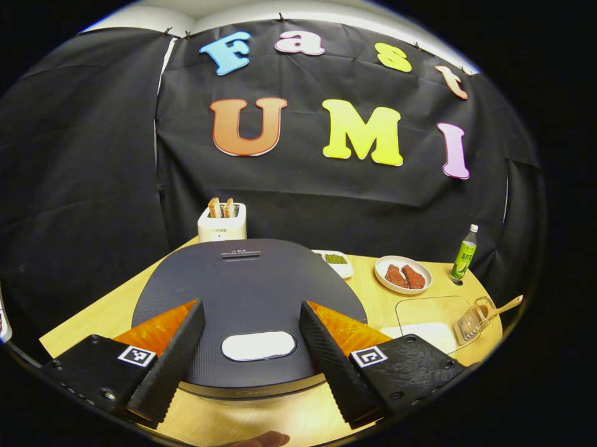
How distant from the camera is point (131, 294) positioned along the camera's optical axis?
0.969ft

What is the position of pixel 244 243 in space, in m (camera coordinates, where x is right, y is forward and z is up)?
(-0.070, 0.248, -0.029)

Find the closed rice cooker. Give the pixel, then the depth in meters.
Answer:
(248, 292), 0.162 meters

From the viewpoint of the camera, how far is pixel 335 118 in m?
0.628

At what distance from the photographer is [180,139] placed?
0.638 m

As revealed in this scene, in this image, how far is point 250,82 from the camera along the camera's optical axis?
1.902 ft

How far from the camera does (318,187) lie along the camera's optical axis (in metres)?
0.707

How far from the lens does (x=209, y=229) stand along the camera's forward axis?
16.25 inches

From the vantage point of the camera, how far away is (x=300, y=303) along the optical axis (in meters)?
0.155

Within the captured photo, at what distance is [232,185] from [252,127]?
267 mm

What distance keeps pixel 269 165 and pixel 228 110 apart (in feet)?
1.011

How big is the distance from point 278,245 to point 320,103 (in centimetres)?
65.4

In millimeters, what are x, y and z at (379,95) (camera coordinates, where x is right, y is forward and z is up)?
(354, 576, 556)

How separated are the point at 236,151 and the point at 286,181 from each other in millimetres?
228

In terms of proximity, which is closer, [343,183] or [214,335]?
[214,335]

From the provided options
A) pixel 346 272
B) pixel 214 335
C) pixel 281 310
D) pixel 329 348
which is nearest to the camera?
pixel 329 348

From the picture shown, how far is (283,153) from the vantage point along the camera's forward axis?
67.2 centimetres

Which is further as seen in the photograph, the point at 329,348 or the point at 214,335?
the point at 214,335
